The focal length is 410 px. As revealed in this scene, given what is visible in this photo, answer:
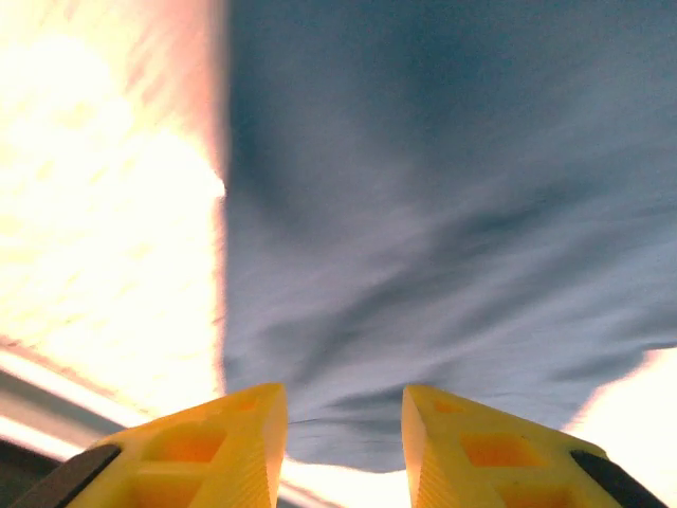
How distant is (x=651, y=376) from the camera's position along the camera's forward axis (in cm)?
17.5

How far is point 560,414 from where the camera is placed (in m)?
0.19

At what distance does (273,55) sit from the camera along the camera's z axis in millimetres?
92

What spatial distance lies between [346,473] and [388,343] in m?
0.09

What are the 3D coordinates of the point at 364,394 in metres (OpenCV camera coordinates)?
(0.010, 0.057, 0.166)

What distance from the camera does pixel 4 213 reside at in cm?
10.8

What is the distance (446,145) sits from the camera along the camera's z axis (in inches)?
4.24

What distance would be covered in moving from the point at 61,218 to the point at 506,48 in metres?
0.12

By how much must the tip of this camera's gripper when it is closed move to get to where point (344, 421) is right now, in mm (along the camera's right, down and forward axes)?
(1, 38, 83)

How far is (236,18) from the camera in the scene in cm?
8.7

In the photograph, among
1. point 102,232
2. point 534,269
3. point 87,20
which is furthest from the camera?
point 534,269

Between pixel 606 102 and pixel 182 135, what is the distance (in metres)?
0.11

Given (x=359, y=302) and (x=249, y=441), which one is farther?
(x=359, y=302)

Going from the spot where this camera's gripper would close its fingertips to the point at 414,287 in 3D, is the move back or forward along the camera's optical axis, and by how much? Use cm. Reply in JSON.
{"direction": "forward", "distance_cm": 4.2}

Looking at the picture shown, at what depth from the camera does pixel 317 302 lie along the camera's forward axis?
0.445 feet

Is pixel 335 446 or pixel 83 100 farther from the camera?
pixel 335 446

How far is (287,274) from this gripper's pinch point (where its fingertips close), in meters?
0.05

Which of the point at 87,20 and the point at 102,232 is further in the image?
the point at 102,232

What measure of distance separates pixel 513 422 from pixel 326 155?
74 millimetres

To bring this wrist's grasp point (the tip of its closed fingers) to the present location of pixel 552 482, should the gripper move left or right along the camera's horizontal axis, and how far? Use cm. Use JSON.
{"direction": "right", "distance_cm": 2.8}

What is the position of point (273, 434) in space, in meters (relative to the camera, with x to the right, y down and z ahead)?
(-0.012, 0.035, 0.078)

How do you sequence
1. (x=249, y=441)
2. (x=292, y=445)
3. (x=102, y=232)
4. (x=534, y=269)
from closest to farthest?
(x=249, y=441), (x=102, y=232), (x=534, y=269), (x=292, y=445)

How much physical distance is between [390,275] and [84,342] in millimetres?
105

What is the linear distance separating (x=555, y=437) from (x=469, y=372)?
10.0cm

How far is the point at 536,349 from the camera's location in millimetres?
159

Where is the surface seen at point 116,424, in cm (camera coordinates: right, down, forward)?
(-9.0, 7.0, 16.5)

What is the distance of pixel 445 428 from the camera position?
0.227 ft
